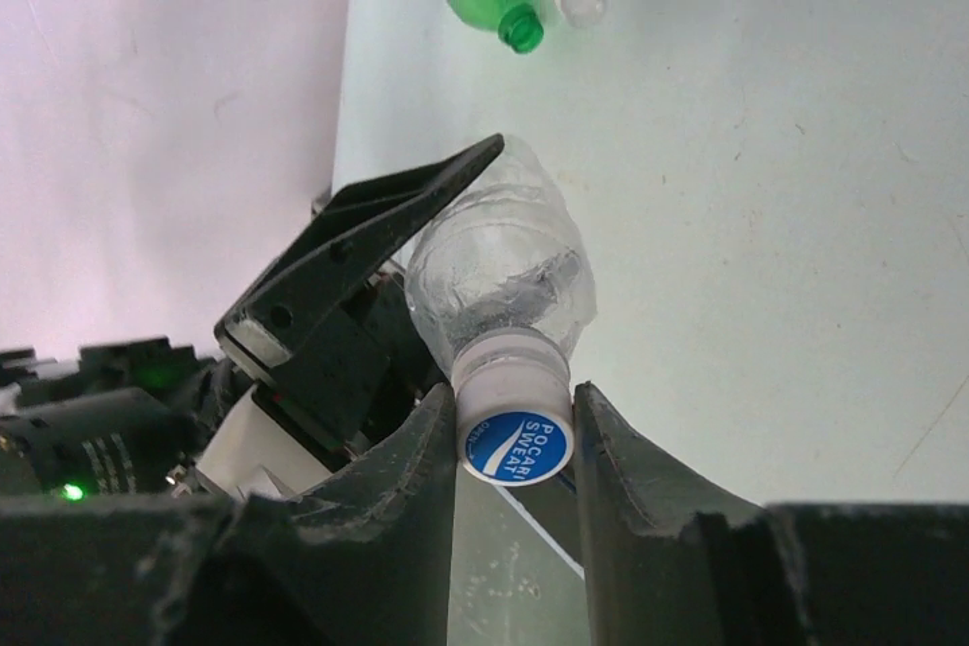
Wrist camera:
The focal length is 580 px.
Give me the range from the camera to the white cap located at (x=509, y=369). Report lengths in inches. 5.5 in
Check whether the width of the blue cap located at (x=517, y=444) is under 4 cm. yes
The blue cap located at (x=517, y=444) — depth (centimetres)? 13.6 cm
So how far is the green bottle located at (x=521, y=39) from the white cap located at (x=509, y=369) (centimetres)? 35.5 cm
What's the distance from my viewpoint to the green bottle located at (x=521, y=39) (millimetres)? 420 mm
